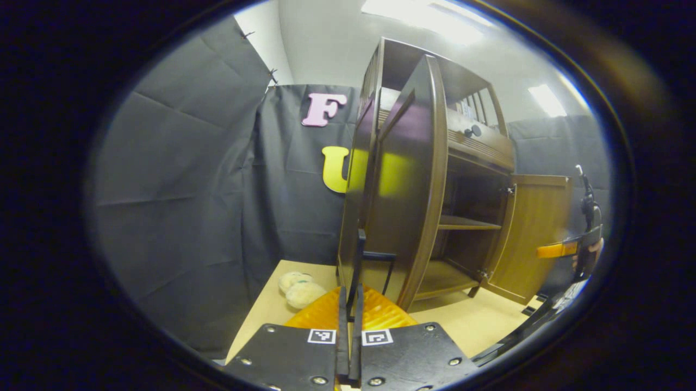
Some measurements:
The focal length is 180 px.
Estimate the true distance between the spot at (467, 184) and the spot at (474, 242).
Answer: 31.2 cm.
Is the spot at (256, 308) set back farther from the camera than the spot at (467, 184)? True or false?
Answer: False.
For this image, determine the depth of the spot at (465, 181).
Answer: 70.4 cm.
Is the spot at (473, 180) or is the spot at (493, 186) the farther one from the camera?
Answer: The spot at (473, 180).
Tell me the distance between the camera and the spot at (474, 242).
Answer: 58.6 cm.
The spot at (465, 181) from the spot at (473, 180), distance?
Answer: 5.9 cm.
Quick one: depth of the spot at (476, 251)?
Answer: 56.0 cm.
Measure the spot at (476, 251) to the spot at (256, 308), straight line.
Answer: 90.5 cm.
